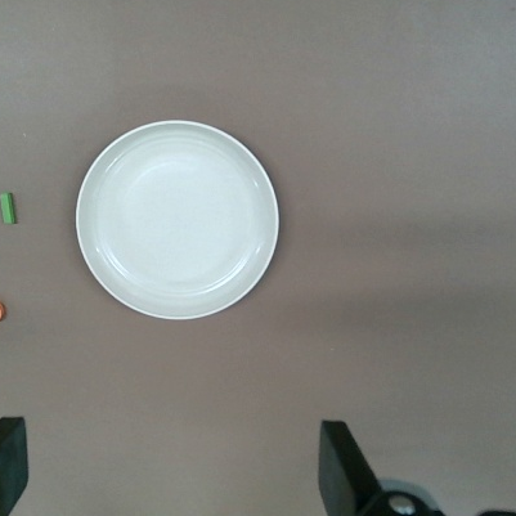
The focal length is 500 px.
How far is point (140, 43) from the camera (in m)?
0.47
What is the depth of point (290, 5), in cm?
46.3
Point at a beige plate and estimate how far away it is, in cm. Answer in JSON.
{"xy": [178, 219], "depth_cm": 51.0}
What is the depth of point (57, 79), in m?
0.48
